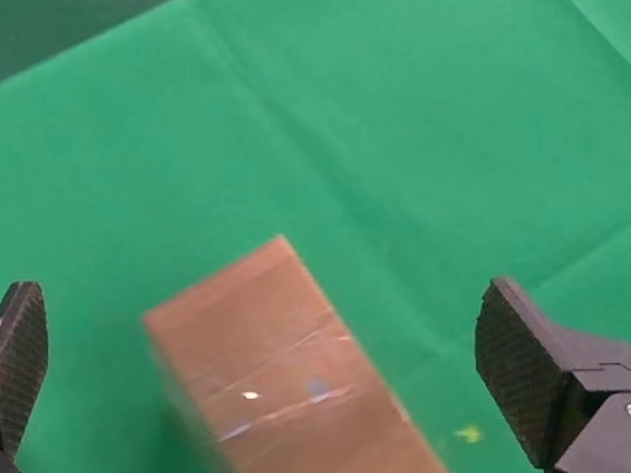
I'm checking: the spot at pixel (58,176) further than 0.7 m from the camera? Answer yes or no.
no

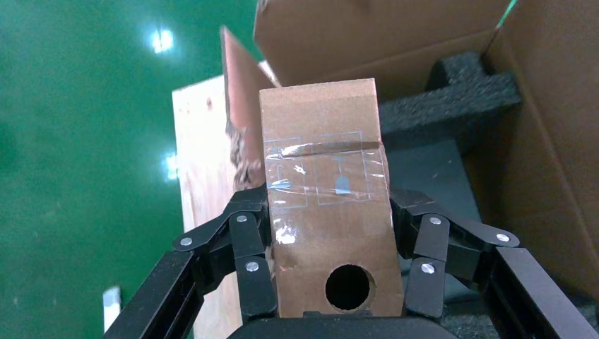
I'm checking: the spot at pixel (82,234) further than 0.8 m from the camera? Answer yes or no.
no

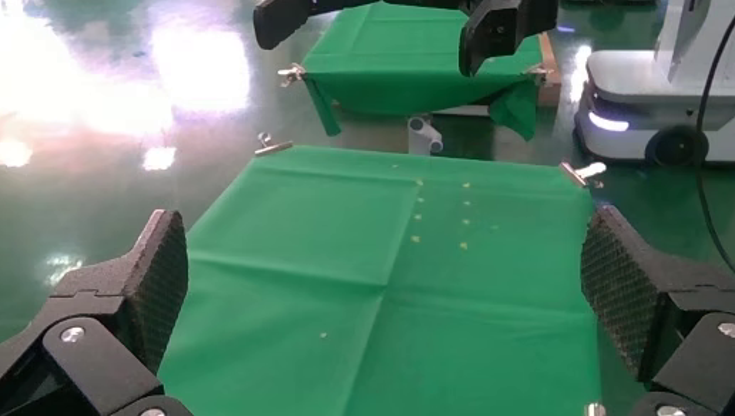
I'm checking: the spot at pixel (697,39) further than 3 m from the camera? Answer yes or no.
no

